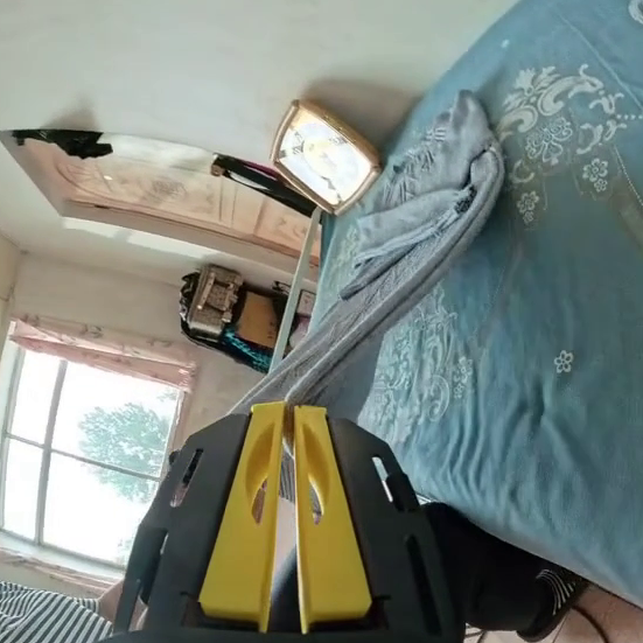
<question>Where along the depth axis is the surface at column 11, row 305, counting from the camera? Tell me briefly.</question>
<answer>About 2.5 meters from the camera.</answer>
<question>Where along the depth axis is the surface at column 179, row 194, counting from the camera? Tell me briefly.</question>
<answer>About 1.8 meters from the camera.</answer>
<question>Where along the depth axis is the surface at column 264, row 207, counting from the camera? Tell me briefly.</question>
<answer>About 1.8 meters from the camera.</answer>
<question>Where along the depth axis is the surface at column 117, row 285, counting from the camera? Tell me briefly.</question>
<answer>About 2.8 meters from the camera.</answer>
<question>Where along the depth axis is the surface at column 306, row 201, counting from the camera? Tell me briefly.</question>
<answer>About 1.4 meters from the camera.</answer>
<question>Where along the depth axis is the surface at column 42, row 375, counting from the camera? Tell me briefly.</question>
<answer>About 2.6 meters from the camera.</answer>
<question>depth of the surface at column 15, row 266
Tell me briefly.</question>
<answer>It's roughly 2.5 meters from the lens.</answer>
